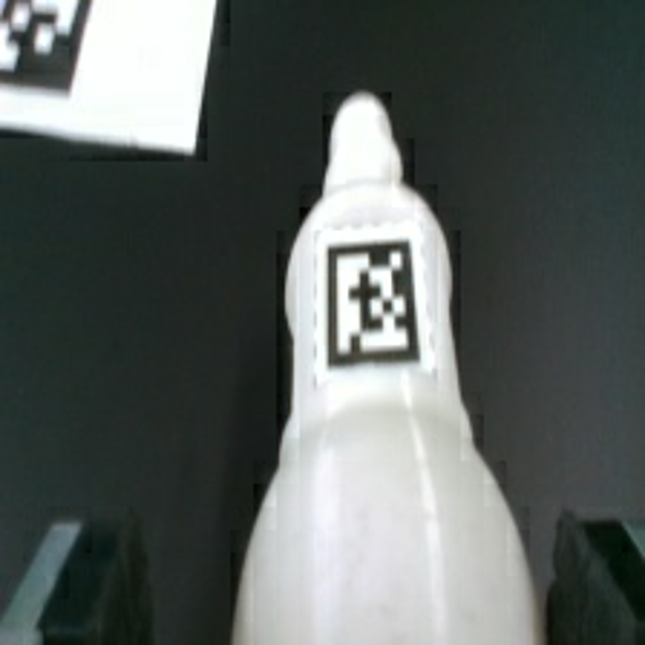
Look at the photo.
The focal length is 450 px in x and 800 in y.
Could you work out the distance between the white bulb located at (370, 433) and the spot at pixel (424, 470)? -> Roughly 1.0 cm in a straight line.
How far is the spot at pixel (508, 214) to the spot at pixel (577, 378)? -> Around 3.9 cm.
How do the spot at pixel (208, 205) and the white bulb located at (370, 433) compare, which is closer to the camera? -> The white bulb located at (370, 433) is the nearer one.
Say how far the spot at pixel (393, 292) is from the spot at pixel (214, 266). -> Best guess: 7.6 cm.
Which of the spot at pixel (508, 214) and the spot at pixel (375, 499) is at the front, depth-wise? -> The spot at pixel (375, 499) is closest.
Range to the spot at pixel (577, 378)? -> The spot at pixel (577, 378) sits about 14.5 cm away.
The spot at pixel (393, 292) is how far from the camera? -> I'd say 10.1 cm.
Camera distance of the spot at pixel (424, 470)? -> Roughly 7.7 cm.
